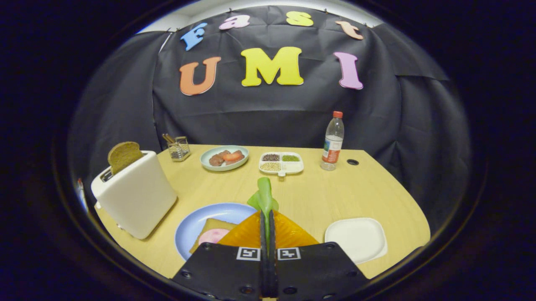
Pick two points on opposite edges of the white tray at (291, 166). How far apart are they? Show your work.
Real size ≈ 16.2 cm
Edge pixels: (258, 164), (303, 164)
Size in the image = 303 - 258 = 45 px
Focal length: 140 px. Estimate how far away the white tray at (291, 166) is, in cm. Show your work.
Depth = focal length × real size / size in the image = 140 × 16.2 / 45 = 50.4 cm
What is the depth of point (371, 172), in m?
0.420
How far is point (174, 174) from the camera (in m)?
0.421
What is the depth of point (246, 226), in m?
0.102
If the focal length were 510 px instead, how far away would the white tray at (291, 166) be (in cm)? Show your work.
Depth = focal length × real size / size in the image = 510 × 16.2 / 45 = 183.6 cm
